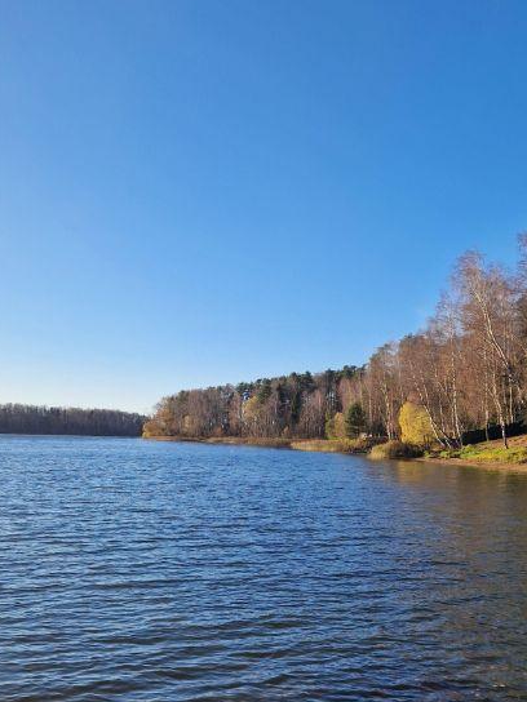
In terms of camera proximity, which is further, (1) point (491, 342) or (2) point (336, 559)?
(1) point (491, 342)

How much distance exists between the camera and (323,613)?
44.2 feet

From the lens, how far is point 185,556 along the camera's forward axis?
19.9 m

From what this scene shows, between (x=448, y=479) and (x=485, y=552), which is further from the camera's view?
(x=448, y=479)

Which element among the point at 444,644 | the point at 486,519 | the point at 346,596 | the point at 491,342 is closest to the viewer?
the point at 444,644

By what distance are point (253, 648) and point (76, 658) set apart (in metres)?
3.21

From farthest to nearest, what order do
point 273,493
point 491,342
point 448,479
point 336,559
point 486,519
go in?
1. point 491,342
2. point 448,479
3. point 273,493
4. point 486,519
5. point 336,559

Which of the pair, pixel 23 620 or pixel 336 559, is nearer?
pixel 23 620

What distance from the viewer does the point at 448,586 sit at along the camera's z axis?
15775 mm

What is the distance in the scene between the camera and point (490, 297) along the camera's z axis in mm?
62171

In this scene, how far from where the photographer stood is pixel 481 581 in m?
16.2

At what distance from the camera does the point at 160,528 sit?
25913 mm

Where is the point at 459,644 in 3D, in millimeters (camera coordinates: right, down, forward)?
(3810, 5733, 11294)

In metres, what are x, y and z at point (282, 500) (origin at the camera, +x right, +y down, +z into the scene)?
(1.15, 9.08, 36.43)

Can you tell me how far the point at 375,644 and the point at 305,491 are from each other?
30242 mm

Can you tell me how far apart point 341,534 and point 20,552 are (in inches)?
464

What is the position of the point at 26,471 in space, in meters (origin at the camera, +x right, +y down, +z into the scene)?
(-22.08, 11.60, 58.19)

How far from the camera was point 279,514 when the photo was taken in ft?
99.5

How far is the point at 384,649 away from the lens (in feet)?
36.3

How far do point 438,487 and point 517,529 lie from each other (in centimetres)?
1845

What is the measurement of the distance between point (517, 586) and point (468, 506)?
16.5 metres

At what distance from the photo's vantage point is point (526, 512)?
28.4 metres

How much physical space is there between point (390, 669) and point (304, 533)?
572 inches
